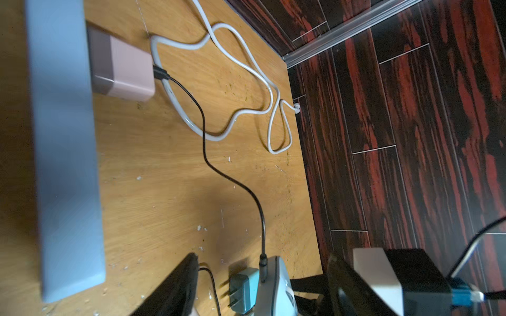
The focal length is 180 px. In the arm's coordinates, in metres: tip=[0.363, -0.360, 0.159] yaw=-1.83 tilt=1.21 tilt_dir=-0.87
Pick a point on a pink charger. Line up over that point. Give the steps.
Pink charger: at (123, 70)
Spot straight below the gripper: (133, 251)
Gap right in the picture: about -0.061 m
Gap up in the picture: about 0.129 m
Picture right, in the arm's axes = (cos(yaw), sin(yaw)) = (cos(-1.83), sin(-1.83)) = (-0.256, -0.967)
Picture up, in the arm's axes = (-sin(yaw), cos(yaw)) = (0.967, -0.256)
Move = gap right * picture right + gap up * picture up = -0.061 * (-0.256, -0.967) + 0.129 * (0.967, -0.256) = (0.140, 0.026) m
Goal = tip + move = (0.363, -0.360) + (0.140, 0.026) = (0.503, -0.334) m
Distance to move = sqrt(0.140^2 + 0.026^2) = 0.142 m
Lined up to begin with (within 0.02 m)? 0.142 >= 0.02, so no
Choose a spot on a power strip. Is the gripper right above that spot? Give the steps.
Power strip: at (66, 150)
Spot straight below the gripper: (133, 251)
Gap right in the picture: about -0.072 m
Gap up in the picture: about 0.057 m
Picture right, in the arm's axes = (cos(yaw), sin(yaw)) = (cos(-1.83), sin(-1.83)) = (-0.256, -0.967)
Picture up, in the arm's axes = (-sin(yaw), cos(yaw)) = (0.967, -0.256)
Move = gap right * picture right + gap up * picture up = -0.072 * (-0.256, -0.967) + 0.057 * (0.967, -0.256) = (0.074, 0.055) m
Goal = tip + move = (0.363, -0.360) + (0.074, 0.055) = (0.437, -0.305) m
Distance to move = sqrt(0.074^2 + 0.055^2) = 0.092 m
Lined up (within 0.02 m)? 0.092 >= 0.02, so no
